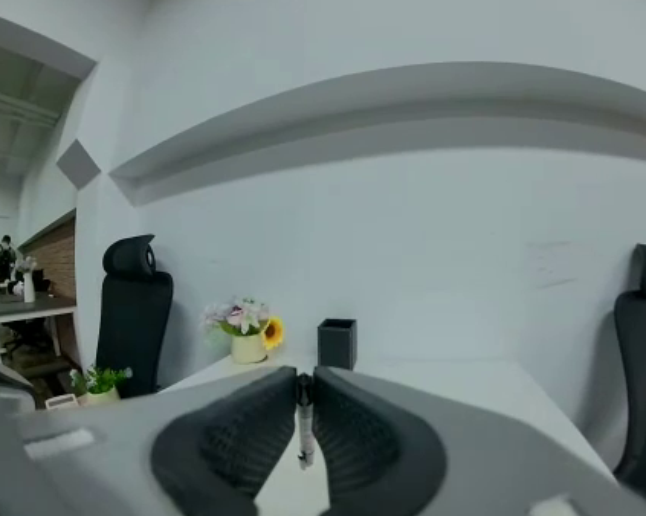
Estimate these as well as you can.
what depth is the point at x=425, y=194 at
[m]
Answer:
0.572
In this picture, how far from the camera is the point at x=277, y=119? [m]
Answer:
0.639
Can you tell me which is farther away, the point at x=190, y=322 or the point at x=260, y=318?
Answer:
point at x=190, y=322
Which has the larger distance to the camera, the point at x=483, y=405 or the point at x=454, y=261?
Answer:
point at x=454, y=261
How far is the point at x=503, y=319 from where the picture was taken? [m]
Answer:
0.518
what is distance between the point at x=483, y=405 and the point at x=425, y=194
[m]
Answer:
0.497
